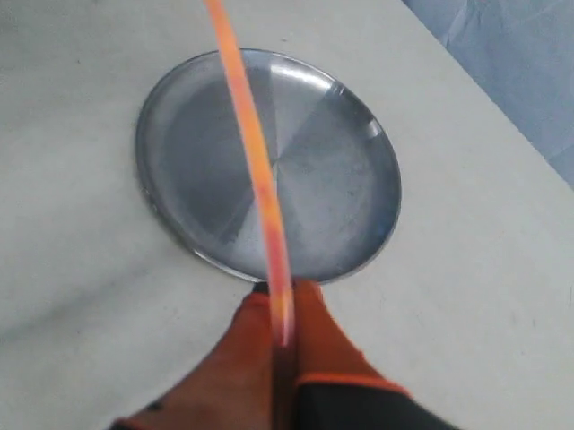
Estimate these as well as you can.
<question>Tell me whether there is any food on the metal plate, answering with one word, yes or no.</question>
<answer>No</answer>
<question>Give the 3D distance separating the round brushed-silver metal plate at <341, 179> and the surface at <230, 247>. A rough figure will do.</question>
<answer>I'd say 6 inches.</answer>
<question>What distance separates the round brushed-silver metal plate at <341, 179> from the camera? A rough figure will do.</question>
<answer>Close to 18 inches.</answer>
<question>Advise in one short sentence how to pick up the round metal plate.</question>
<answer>Grip the plate by its rim and keep it level while lifting.</answer>
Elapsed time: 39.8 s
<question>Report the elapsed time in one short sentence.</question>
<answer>The elapsed time is 39.8 s.</answer>
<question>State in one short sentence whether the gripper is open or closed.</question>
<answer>The gripper appears to be closed.</answer>
